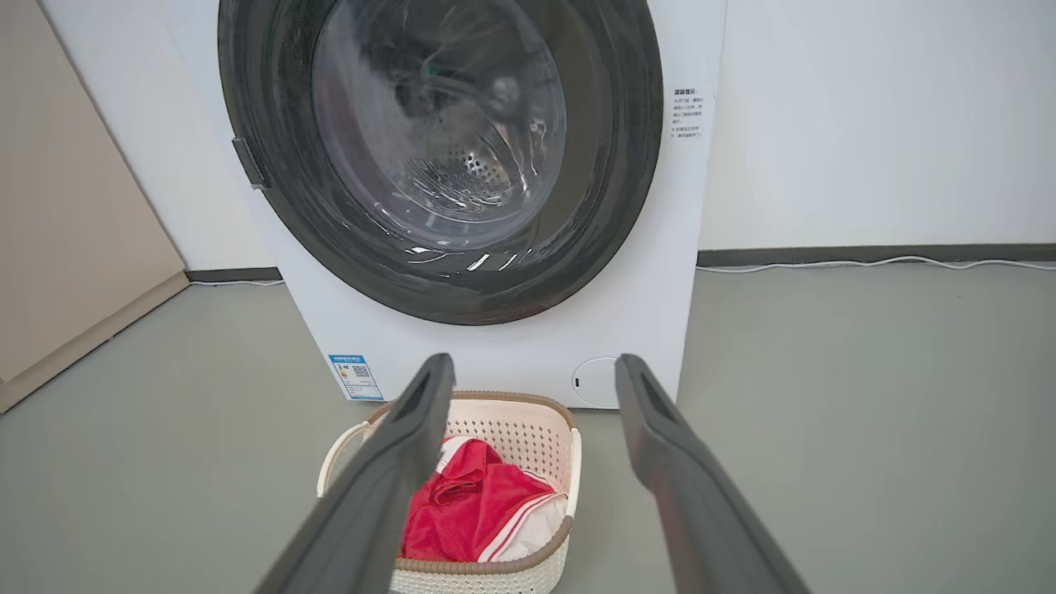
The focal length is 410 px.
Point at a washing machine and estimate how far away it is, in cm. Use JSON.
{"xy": [464, 139], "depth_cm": 52.8}
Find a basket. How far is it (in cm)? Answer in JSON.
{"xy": [518, 421], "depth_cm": 62.3}
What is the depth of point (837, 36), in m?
0.747
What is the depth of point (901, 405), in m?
0.657
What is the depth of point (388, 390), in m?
0.810
